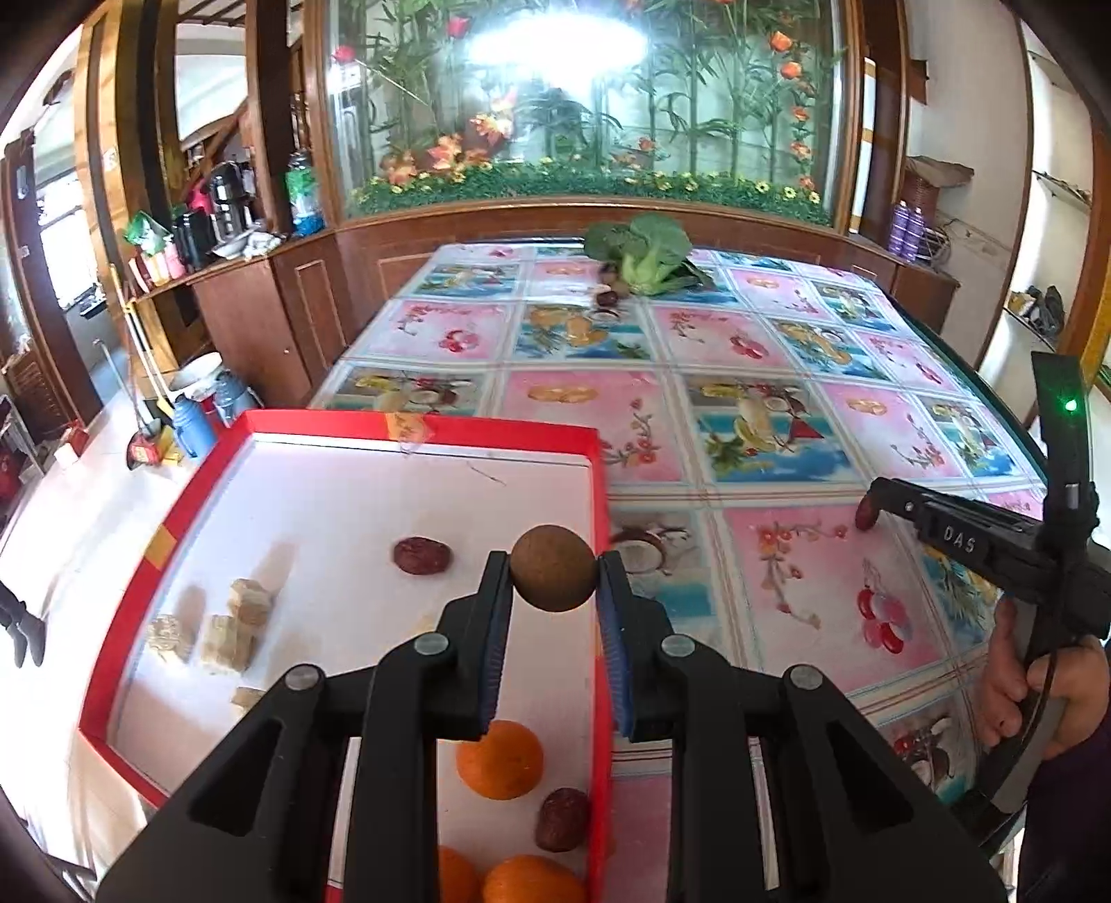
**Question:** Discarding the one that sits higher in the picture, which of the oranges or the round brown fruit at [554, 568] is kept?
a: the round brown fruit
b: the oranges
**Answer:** b: the oranges

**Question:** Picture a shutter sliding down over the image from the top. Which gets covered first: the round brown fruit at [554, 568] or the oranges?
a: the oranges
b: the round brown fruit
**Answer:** b: the round brown fruit

